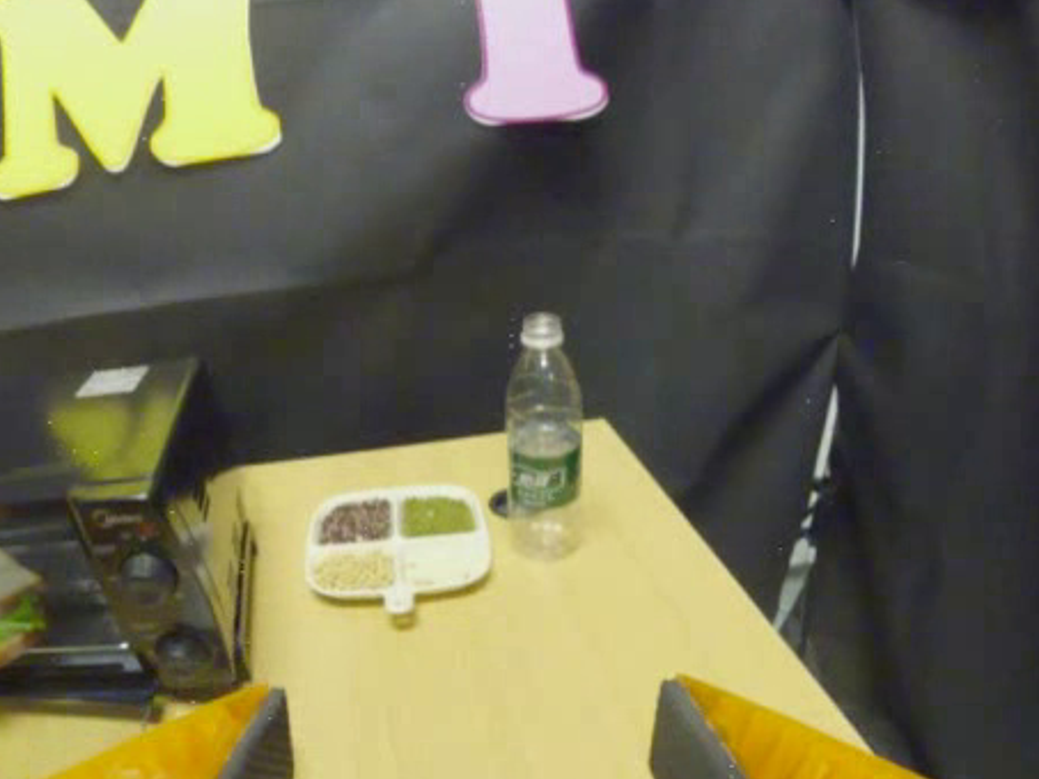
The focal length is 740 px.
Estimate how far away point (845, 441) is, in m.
0.882
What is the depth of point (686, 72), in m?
0.726
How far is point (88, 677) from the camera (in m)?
0.452
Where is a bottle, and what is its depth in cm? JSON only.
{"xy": [540, 390], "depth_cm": 54.5}
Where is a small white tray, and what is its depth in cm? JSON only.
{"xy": [439, 562], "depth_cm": 59.1}
